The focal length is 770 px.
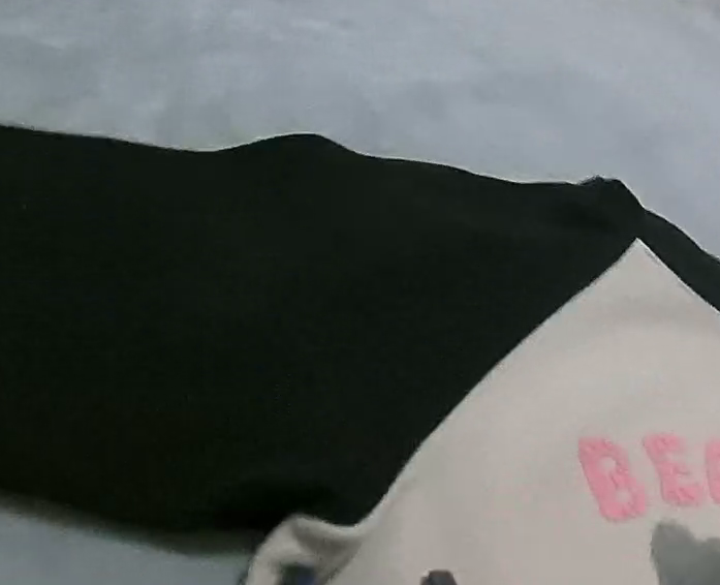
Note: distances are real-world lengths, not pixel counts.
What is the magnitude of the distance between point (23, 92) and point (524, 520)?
211mm

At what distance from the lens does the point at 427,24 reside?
0.466 meters

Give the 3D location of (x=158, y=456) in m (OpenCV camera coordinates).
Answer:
(-0.042, 0.033, 0.152)

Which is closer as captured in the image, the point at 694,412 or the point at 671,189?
the point at 694,412

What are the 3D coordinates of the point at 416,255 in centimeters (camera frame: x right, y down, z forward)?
(1.7, -1.1, 23.2)

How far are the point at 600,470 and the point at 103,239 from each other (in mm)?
144

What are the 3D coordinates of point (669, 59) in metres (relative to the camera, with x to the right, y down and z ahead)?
(0.297, -0.236, 0.682)

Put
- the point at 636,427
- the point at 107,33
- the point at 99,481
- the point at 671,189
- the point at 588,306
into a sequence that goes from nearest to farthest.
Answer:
the point at 99,481
the point at 636,427
the point at 588,306
the point at 107,33
the point at 671,189

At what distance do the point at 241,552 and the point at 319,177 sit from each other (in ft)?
0.438

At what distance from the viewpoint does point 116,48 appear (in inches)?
11.42

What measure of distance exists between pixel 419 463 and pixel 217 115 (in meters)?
0.159

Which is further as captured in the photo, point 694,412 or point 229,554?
point 694,412

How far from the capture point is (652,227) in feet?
0.970

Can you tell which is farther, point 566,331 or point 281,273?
point 566,331

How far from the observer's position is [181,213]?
207 mm

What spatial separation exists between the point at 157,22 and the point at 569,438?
9.91 inches

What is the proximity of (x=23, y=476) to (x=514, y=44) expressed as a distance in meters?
0.451

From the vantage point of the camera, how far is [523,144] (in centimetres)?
36.1

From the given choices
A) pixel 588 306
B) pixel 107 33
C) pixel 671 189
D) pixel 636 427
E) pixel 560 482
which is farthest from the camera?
pixel 671 189

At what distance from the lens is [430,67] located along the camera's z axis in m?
0.397

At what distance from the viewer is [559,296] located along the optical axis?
0.246 m

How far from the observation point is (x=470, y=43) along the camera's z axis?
0.462 m

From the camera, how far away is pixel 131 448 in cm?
15.1
